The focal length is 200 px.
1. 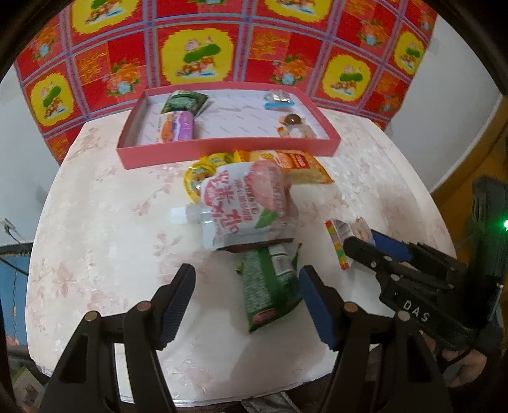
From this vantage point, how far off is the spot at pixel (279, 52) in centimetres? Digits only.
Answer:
24.3
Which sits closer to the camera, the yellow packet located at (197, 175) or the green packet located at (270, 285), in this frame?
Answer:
green packet
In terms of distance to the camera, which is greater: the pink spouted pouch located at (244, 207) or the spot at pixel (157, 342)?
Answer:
pink spouted pouch located at (244, 207)
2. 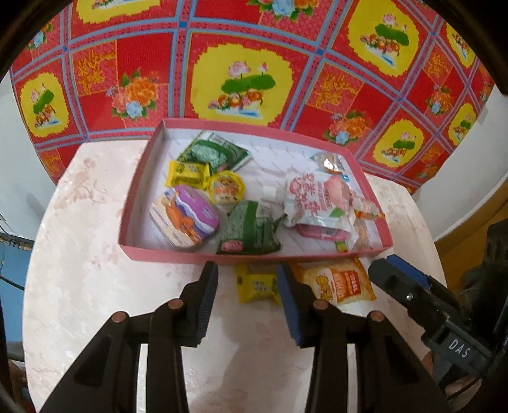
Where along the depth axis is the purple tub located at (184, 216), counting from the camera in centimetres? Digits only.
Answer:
16.0
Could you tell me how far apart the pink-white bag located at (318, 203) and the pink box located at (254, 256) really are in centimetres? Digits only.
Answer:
9.1
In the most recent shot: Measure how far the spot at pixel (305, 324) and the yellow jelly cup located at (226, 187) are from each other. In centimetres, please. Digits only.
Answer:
14.2
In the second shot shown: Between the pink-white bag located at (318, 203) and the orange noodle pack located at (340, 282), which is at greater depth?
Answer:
pink-white bag
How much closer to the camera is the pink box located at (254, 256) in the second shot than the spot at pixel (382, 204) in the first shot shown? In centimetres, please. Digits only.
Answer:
8.1
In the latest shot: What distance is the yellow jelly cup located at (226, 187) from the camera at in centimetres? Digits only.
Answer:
18.4
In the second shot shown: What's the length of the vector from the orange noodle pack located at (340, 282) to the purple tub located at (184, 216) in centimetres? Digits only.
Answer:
15.1
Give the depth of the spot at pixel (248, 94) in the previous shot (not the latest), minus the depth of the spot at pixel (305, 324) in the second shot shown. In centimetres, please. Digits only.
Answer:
23.8
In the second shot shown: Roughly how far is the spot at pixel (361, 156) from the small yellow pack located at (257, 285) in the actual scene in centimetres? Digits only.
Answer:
29.2
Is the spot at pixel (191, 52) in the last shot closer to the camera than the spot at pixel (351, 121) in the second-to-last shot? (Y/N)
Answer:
Y
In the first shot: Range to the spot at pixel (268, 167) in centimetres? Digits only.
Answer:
15.9
